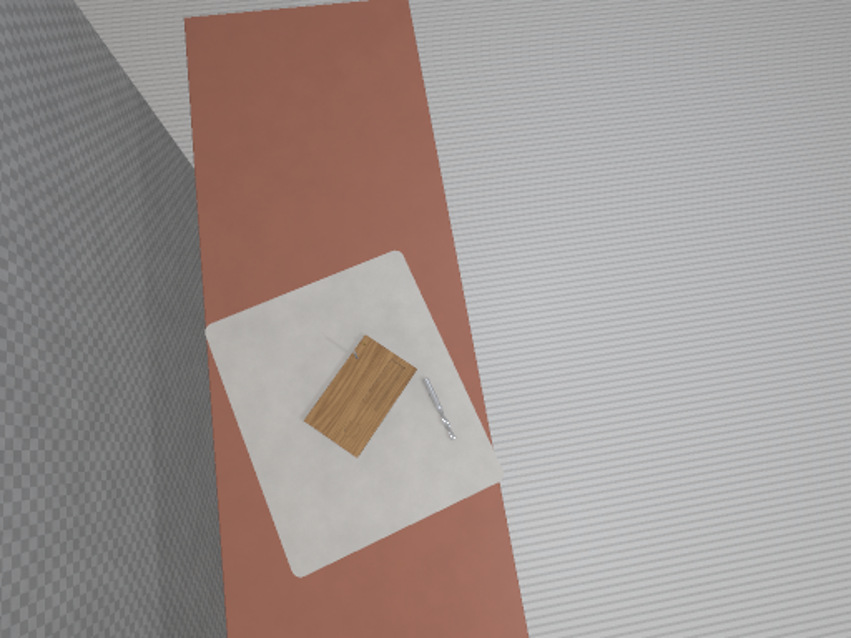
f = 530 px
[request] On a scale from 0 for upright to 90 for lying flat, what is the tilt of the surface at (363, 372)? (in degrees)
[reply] roughly 90 degrees
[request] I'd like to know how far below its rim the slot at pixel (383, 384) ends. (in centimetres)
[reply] roughly 1 cm
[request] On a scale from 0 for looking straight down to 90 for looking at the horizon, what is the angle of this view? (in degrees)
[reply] roughly 14 degrees
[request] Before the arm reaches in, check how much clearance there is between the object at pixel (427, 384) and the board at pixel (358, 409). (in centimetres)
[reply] roughly 2 cm
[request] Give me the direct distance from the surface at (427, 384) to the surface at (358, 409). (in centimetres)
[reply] roughly 15 cm
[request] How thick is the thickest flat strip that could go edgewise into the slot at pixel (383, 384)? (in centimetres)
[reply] roughly 4 cm
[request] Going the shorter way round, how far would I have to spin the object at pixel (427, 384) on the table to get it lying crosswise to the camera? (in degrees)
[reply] roughly 65 degrees
